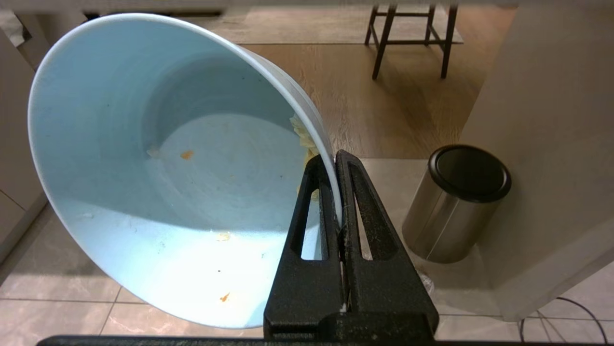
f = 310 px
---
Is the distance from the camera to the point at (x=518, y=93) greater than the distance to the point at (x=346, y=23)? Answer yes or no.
no
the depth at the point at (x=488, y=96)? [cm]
93.9
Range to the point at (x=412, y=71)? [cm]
175.7
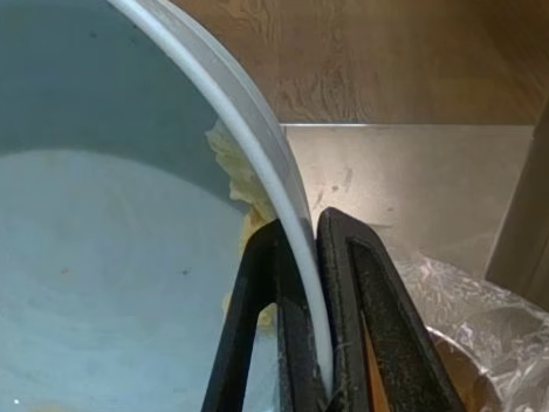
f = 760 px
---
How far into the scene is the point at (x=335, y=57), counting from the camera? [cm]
142.4
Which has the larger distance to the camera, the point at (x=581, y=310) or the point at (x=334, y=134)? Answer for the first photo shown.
point at (x=334, y=134)
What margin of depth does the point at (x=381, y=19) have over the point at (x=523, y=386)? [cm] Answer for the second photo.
99.3
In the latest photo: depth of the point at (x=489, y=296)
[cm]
59.6
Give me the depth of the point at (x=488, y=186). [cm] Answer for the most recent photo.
115.5
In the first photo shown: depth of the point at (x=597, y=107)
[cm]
57.0
